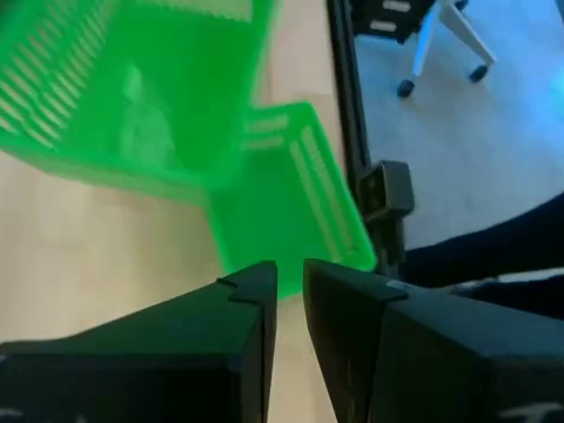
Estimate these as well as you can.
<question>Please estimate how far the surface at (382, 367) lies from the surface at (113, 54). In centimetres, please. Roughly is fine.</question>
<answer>roughly 36 centimetres</answer>
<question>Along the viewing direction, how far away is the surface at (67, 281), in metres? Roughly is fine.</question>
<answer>roughly 0.30 metres</answer>
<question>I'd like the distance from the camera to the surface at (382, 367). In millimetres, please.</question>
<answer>roughly 64 millimetres</answer>
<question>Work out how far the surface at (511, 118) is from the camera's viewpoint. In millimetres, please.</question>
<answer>roughly 1785 millimetres</answer>
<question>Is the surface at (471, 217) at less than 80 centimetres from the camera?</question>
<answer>no</answer>
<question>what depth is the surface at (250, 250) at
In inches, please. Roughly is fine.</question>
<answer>roughly 14 inches</answer>
